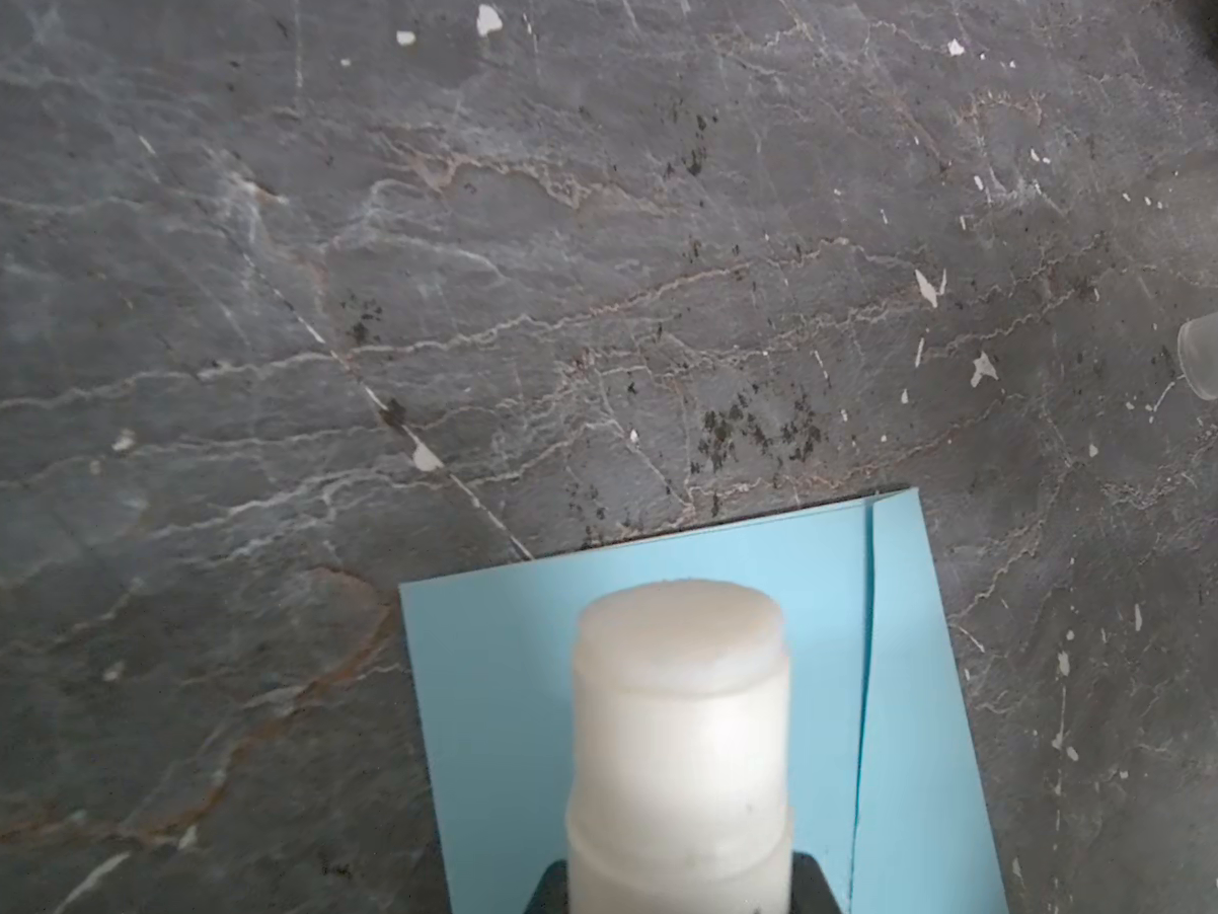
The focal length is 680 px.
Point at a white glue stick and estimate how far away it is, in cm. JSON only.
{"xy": [679, 802], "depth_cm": 6.3}
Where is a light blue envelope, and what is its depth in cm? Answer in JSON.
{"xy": [896, 832], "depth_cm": 13.5}
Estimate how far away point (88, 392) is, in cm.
8.8
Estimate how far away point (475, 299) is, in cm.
11.5
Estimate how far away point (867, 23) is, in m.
0.18
